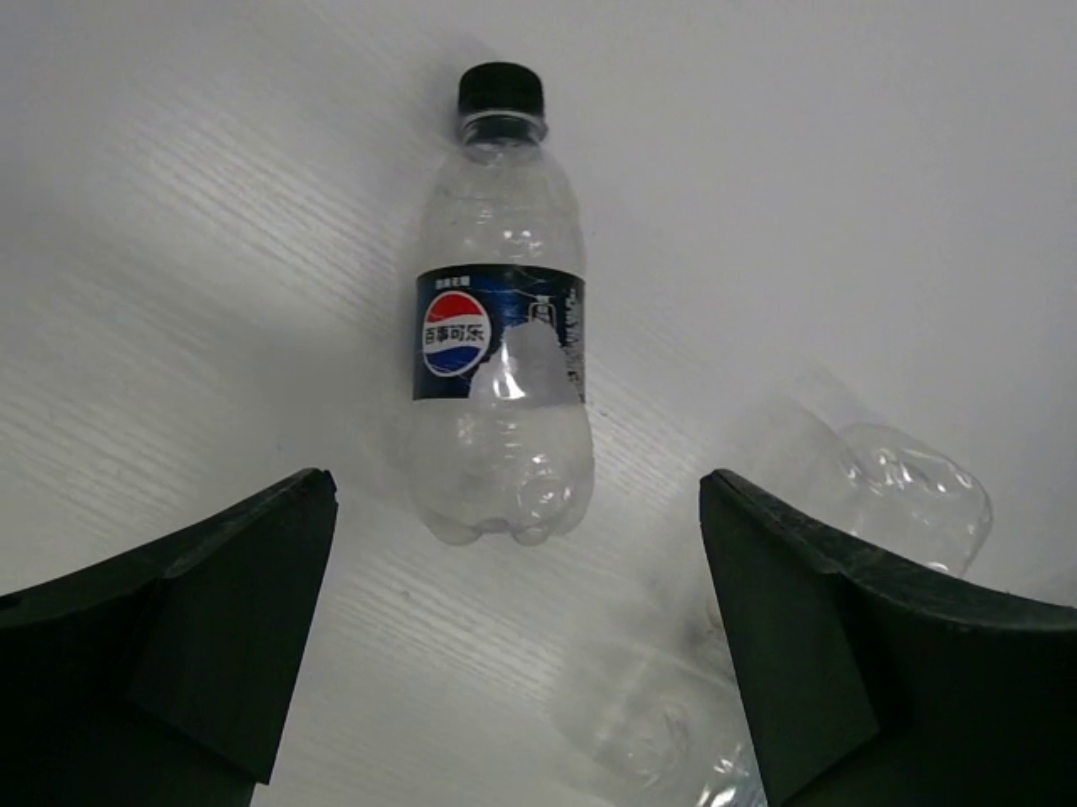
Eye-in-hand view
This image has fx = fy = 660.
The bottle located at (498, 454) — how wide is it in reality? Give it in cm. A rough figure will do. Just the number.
5
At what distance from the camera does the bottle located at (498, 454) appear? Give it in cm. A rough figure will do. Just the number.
20
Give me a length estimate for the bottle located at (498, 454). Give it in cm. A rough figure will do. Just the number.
15
